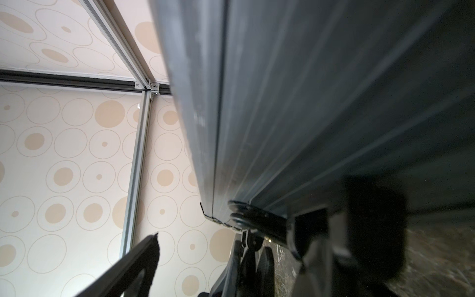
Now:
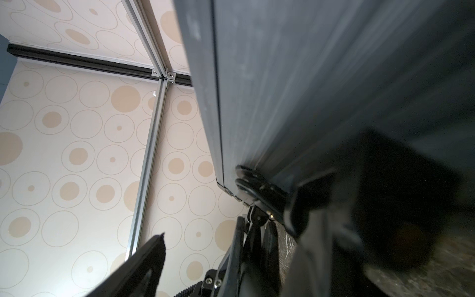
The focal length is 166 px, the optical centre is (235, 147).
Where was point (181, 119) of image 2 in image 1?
[168, 129]
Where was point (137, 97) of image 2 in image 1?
[121, 111]
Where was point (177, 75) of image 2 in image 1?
[160, 85]
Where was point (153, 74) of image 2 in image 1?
[136, 87]
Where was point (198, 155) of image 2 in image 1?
[187, 165]
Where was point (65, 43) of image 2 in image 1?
[43, 63]
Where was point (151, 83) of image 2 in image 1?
[135, 95]
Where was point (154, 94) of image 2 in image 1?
[138, 107]
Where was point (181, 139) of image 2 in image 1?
[168, 150]
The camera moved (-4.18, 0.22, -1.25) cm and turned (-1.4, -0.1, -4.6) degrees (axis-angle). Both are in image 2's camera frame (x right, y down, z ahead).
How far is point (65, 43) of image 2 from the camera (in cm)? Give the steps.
Same point in image 1: (43, 63)
Lens distortion: small, but non-square pixels can throw off triangulation
Depth ≈ 56.2 cm
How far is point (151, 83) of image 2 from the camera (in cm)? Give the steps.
Same point in image 1: (135, 95)
Lens distortion: small
Corrected for the turn = (135, 95) rotated by (1.4, 0.1, 4.6) degrees = (139, 83)
Disparity in x = 139 − 151 = -12 px
Pixels from centre = 139 − 235 = -96 px
Depth = (focal length × move right − pixels from centre × move ahead) / disparity = (166 × (-4.18) − (-96) × (-1.25)) / (-12) = (-693.88 − 120) / (-12) = -813.88 / (-12) = 67.8 cm
